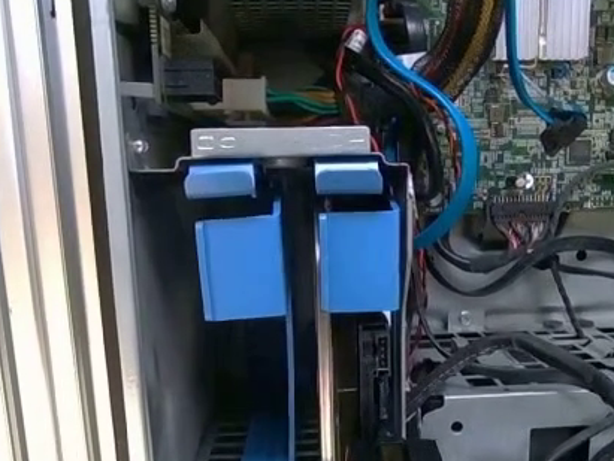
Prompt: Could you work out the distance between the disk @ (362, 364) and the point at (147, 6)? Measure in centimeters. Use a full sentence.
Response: distance from the disk @ (362, 364) to the point at (147, 6) is roughly 11.0 centimetres

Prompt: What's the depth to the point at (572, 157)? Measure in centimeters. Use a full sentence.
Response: The estimated depth of the point at (572, 157) from the camera is 28.2 centimetres.

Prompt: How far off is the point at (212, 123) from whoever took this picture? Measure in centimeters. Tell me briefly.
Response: The camera depth at the point at (212, 123) is 19.3 centimetres.

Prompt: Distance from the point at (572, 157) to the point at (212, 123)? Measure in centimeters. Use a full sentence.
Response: The straight-line distance between the point at (212, 123) and the point at (572, 157) is 18.1 centimetres.

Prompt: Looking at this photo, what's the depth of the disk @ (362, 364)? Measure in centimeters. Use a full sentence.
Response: The picture puts the disk @ (362, 364) at a depth of 15.7 centimetres.

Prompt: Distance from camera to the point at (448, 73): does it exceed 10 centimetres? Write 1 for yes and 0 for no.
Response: 1

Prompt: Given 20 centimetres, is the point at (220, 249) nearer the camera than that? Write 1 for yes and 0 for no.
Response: 1

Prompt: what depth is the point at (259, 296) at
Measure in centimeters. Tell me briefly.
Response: The point at (259, 296) sits 15.2 centimetres from the camera.

